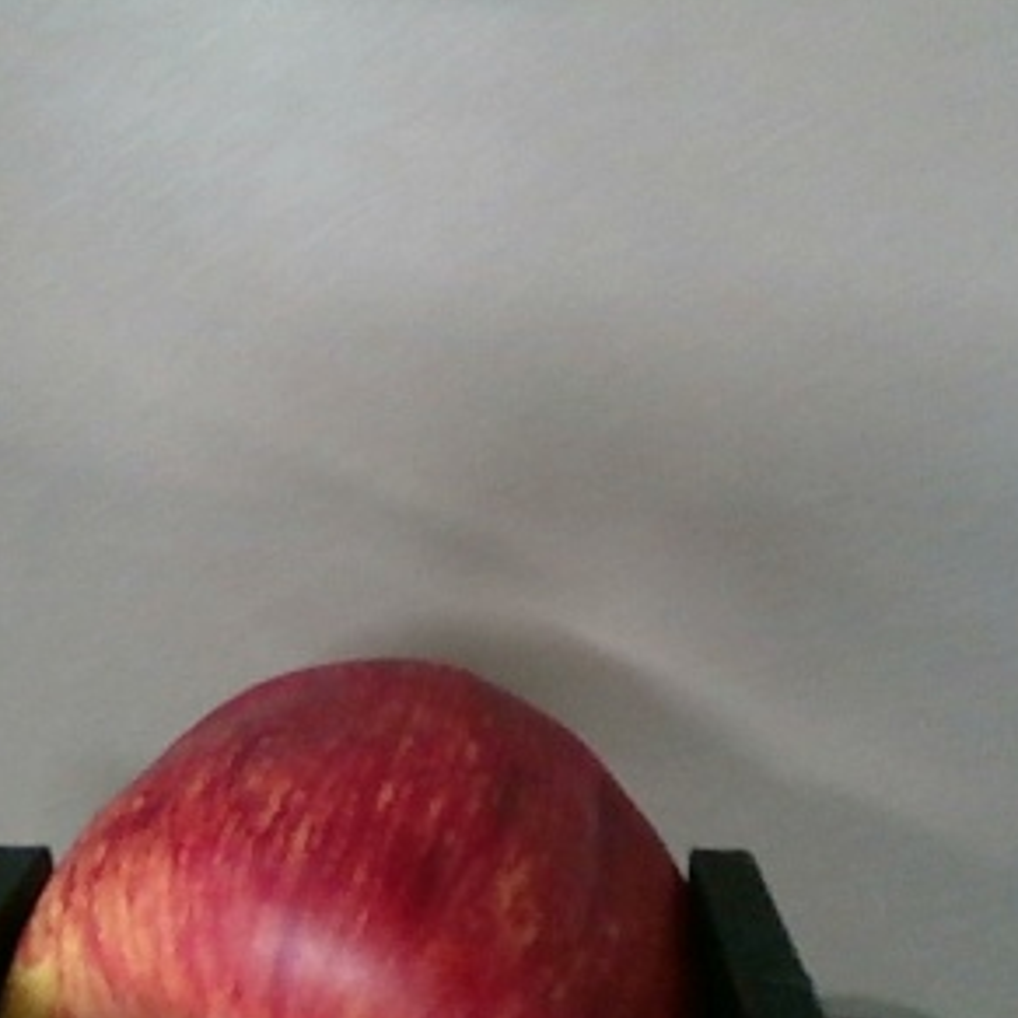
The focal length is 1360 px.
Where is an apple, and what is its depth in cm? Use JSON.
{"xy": [351, 995], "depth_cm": 10.9}
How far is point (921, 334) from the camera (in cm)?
18.8
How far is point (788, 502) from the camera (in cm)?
19.2
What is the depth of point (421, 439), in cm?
19.6
